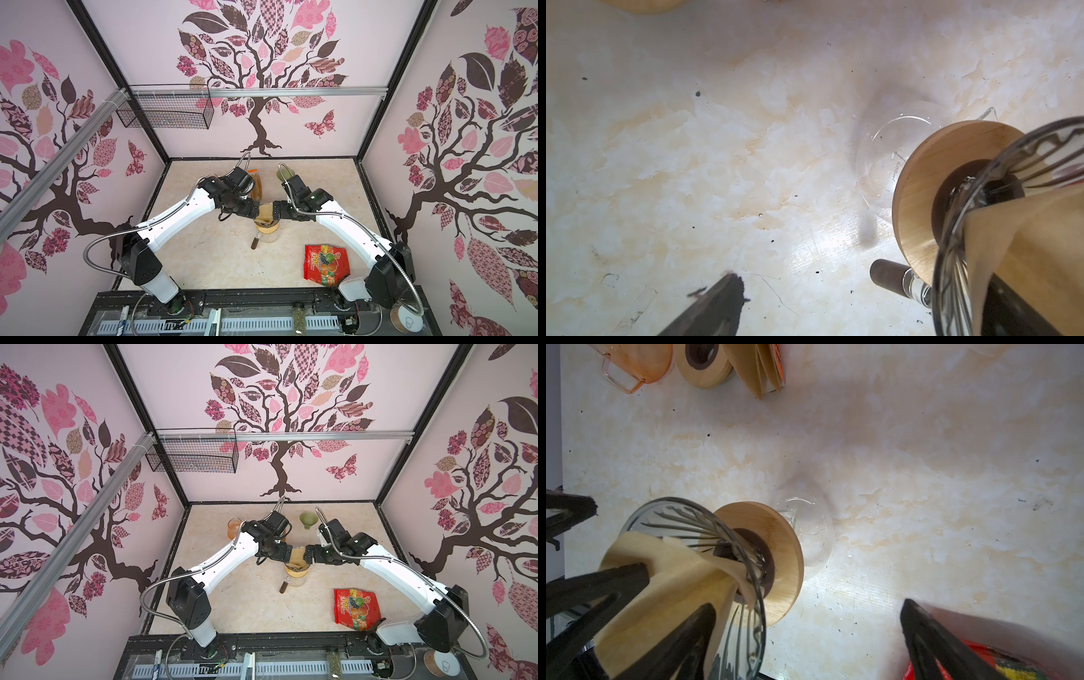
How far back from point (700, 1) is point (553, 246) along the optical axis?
~0.04 meters.
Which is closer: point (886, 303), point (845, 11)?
Point (845, 11).
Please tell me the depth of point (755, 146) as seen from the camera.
~0.25 meters.
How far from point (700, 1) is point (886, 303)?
~0.33 meters.
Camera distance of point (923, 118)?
~0.25 meters.
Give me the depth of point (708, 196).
~0.26 meters.
